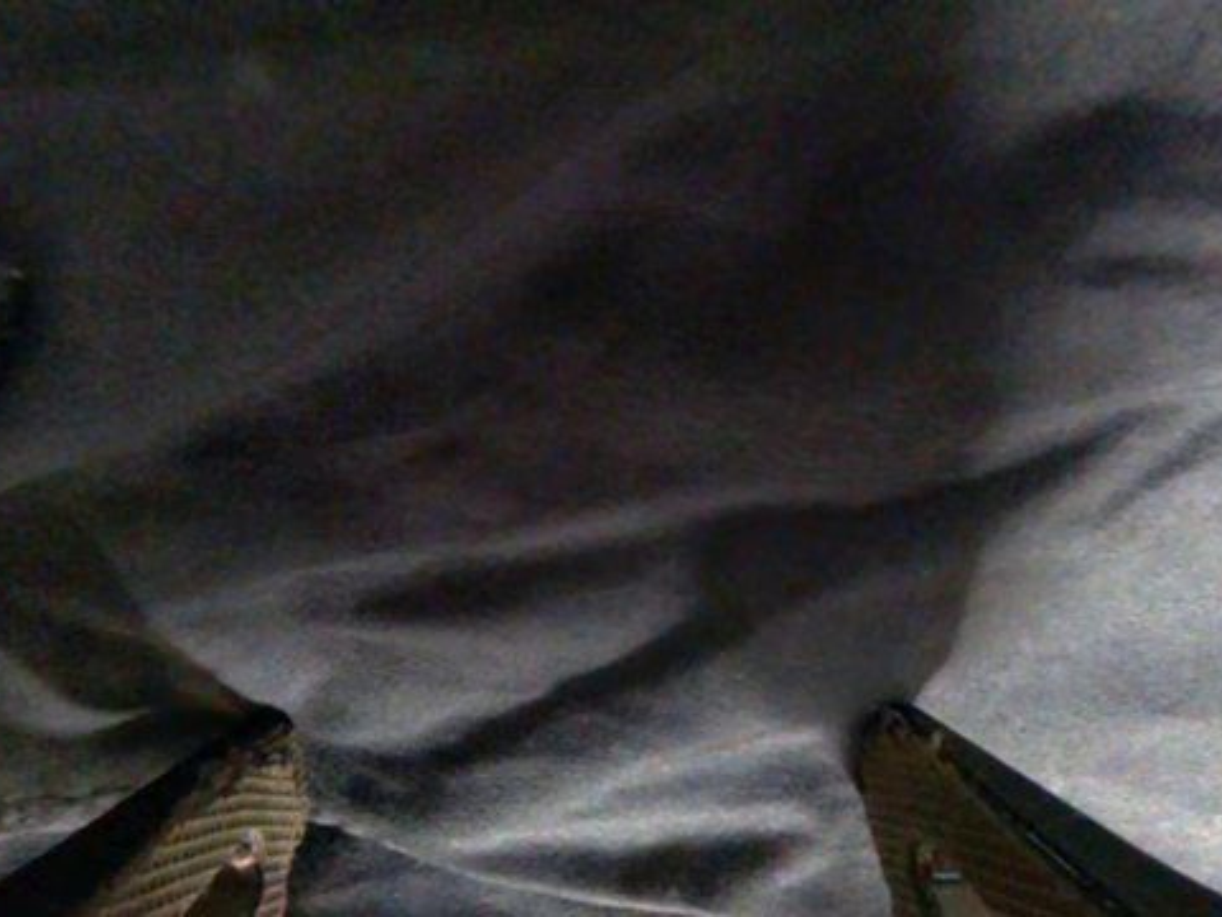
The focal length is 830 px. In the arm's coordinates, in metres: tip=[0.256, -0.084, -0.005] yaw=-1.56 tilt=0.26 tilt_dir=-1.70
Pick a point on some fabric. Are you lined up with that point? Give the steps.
Fabric: pixel (670, 378)
Spot straight below the gripper: (573, 746)
Offset right in the image ≈ 0.009 m
Offset up in the image ≈ 0.045 m
Image right, in the arm's axes = (cos(yaw), sin(yaw)) = (cos(-1.56), sin(-1.56)) = (0.011, -1.000)
Image up, in the arm's axes = (-sin(yaw), cos(yaw)) = (1.000, 0.011)
Move = offset right × image right + offset up × image up = 0.009 × (0.011, -1.000) + 0.045 × (1.000, 0.011) = (0.045, -0.009) m
Goal = tip + move = (0.256, -0.084) + (0.045, -0.009) = (0.301, -0.093) m
Distance to move = √(0.045² + (-0.009)²) = 0.046 m
Lined up (within 0.02 m)? 0.046 ≥ 0.02, so no
